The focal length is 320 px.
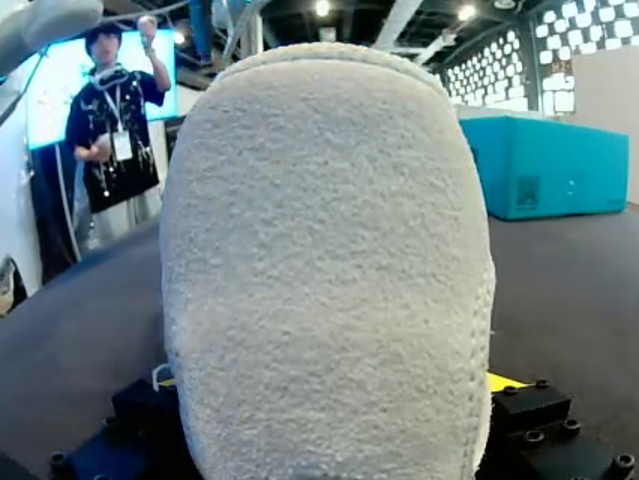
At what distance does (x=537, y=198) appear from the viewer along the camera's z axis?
14.04 inches

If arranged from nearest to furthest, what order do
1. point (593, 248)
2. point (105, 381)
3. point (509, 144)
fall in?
point (105, 381), point (593, 248), point (509, 144)

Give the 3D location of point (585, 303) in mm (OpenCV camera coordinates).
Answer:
(194, 45, 167)

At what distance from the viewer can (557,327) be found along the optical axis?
0.152m

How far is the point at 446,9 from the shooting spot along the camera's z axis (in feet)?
14.864

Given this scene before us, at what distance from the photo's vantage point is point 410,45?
6414mm

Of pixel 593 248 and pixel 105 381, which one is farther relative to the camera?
pixel 593 248

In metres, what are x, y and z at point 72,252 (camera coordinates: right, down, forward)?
(-1.802, 0.071, 1.782)

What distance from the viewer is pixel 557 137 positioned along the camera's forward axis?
32.9cm

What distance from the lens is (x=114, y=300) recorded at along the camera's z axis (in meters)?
0.258

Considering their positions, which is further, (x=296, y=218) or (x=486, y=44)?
(x=486, y=44)

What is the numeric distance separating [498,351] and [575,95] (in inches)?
233.13

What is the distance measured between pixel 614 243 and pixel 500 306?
0.236 meters

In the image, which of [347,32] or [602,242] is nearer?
[602,242]

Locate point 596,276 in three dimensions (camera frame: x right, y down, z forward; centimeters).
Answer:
(24.1, 3.0, 19.7)

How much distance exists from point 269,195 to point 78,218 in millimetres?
2576

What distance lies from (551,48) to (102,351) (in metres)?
6.532

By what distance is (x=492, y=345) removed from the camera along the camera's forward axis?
0.154 meters

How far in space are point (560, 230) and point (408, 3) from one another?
605.3 centimetres

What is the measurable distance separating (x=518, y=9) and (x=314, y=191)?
6.806 meters

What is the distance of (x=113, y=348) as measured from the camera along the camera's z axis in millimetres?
183

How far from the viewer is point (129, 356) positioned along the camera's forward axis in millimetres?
176

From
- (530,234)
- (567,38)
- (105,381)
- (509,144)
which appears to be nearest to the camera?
(105,381)
